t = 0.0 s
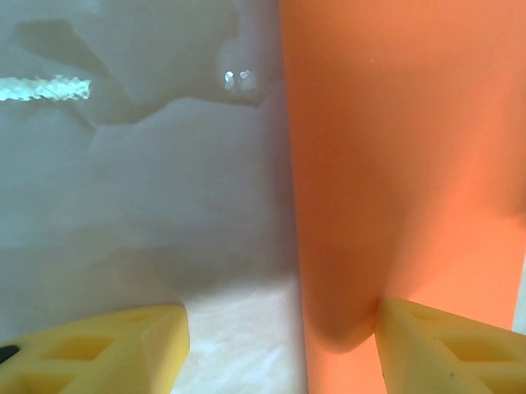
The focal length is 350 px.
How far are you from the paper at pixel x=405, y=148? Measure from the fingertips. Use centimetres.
5.5 cm, roughly.
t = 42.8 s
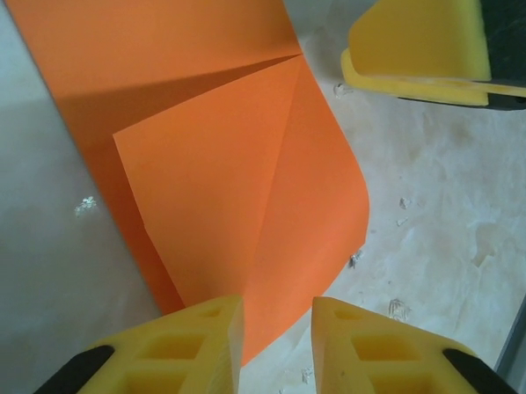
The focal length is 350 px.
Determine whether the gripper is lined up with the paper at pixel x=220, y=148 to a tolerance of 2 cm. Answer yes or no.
No.
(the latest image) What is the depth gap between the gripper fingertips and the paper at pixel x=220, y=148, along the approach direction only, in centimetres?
Roughly 4.8 cm.
